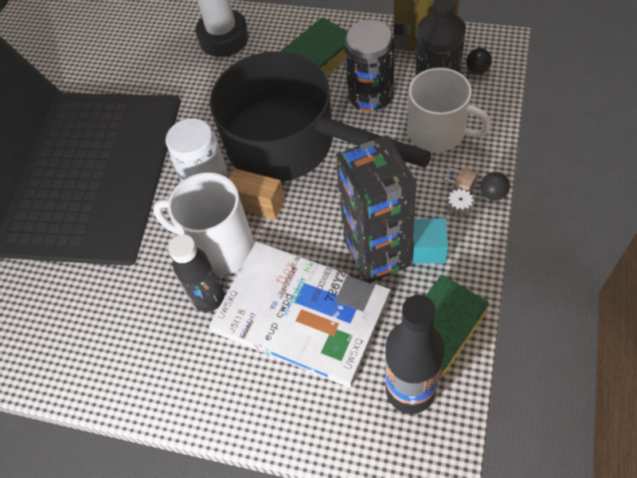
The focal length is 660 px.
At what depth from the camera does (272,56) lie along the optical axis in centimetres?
97.7

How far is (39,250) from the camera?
3.054 feet

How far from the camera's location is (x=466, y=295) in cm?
82.3

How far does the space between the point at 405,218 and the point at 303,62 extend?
330 millimetres

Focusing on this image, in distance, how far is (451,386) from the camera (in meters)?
0.795

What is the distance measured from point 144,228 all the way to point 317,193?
251mm

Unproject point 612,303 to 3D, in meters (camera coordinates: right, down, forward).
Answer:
(0.717, 0.158, 1.619)

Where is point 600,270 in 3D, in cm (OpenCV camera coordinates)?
(76.9, 8.6, 180.8)

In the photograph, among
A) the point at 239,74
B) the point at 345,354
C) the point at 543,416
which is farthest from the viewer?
the point at 543,416

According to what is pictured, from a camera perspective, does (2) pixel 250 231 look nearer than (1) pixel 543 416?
Yes

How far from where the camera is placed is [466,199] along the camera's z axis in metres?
0.903

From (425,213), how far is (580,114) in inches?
54.74

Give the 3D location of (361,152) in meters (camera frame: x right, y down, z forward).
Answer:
(0.048, -0.097, 0.742)

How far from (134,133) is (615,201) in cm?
144.4

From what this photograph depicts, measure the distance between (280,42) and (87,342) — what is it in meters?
0.578

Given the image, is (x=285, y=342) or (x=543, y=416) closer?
(x=285, y=342)

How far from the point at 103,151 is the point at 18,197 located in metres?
0.140

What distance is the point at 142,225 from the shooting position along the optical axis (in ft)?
3.076

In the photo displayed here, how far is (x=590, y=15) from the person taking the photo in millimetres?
2297

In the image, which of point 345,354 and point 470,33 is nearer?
point 345,354

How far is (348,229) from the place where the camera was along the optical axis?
0.846m

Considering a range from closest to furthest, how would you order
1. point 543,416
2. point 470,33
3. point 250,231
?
point 250,231
point 470,33
point 543,416

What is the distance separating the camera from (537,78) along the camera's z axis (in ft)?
7.132
